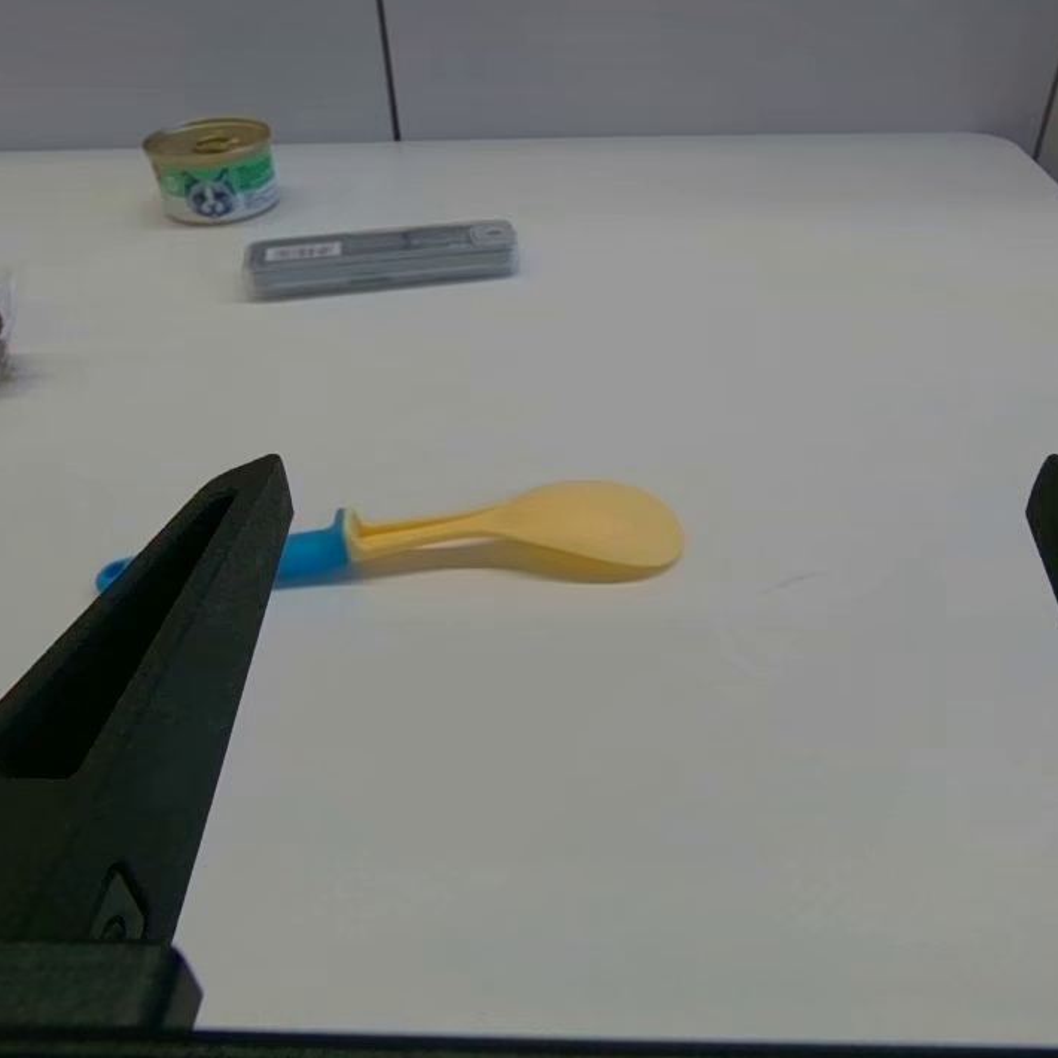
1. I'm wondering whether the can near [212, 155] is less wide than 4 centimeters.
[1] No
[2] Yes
[1]
